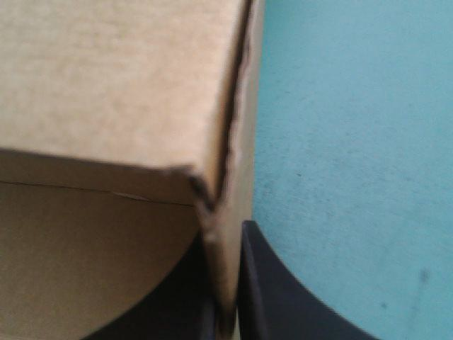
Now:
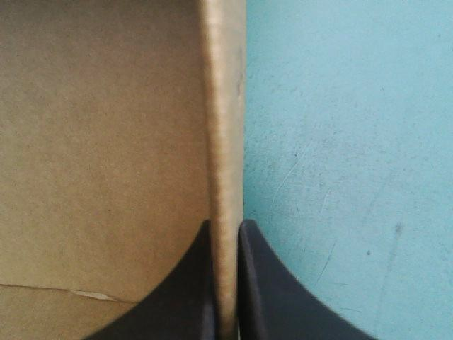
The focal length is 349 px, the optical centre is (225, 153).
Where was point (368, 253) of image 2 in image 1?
[383, 305]
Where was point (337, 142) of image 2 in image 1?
[352, 163]
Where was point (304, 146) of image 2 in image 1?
[311, 164]
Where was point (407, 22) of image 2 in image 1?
[440, 33]
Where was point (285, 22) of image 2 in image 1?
[298, 24]
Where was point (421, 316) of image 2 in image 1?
out of view
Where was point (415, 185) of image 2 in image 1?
[447, 224]
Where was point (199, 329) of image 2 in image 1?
on the gripper
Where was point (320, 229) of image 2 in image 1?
[324, 270]
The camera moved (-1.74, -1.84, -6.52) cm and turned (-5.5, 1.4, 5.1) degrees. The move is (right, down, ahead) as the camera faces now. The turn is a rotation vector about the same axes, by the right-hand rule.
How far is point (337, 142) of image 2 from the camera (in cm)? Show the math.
In image 1: (352, 163)
Lens distortion: small
Without the rotation = (352, 163) rotated by (5.5, -1.4, -5.1) degrees = (342, 119)
Disparity in y = 119 - 142 = -23 px
Pixels from centre = 119 - 153 = -34 px
Depth = (focal length * move down - pixels from centre * move ahead) / disparity = (349 * (-1.84) - (-34) * (-6.52)) / (-23) = (-642.16 - 221.68) / (-23) = -863.84 / (-23) = 37.6 cm
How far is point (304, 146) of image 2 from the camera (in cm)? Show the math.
In image 1: (311, 164)
Lens distortion: small
Without the rotation = (311, 164) rotated by (5.5, -1.4, -5.1) degrees = (301, 123)
Disparity in y = 123 - 146 = -23 px
Pixels from centre = 123 - 153 = -30 px
Depth = (focal length * move down - pixels from centre * move ahead) / disparity = (349 * (-1.84) - (-30) * (-6.52)) / (-23) = (-642.16 - 195.6) / (-23) = -837.76 / (-23) = 36.4 cm
